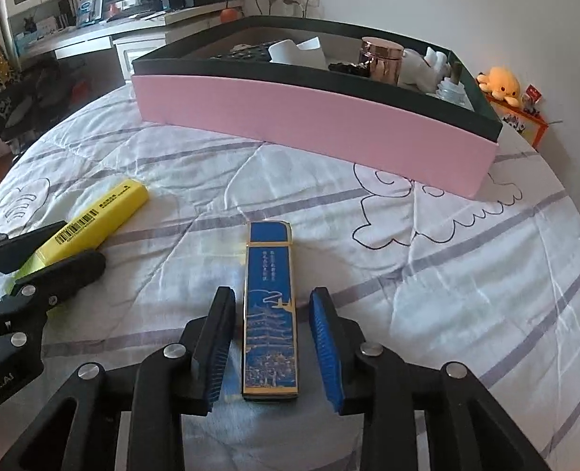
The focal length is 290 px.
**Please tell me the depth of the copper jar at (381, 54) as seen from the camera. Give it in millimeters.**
232 millimeters

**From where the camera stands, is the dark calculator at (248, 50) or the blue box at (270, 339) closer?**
The blue box

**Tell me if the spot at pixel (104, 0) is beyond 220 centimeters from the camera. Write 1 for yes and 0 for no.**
0

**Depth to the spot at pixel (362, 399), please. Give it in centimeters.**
6.5 centimeters

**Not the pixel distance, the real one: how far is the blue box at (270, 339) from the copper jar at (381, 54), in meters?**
0.267 meters

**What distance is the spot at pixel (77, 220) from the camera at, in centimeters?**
12.6 centimeters

